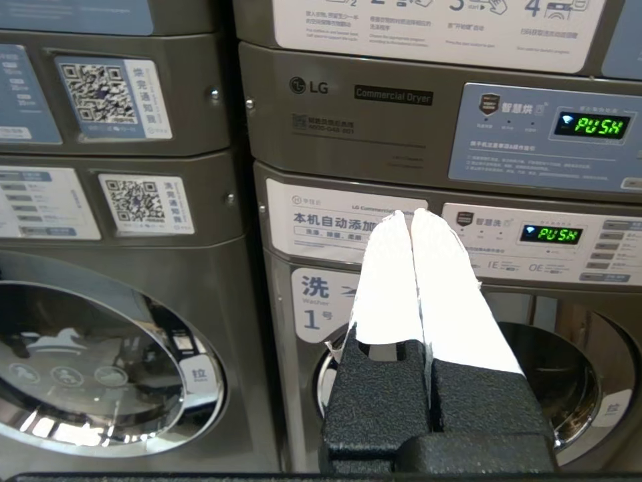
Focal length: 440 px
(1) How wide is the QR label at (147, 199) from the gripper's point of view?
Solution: approximately 9.8 cm
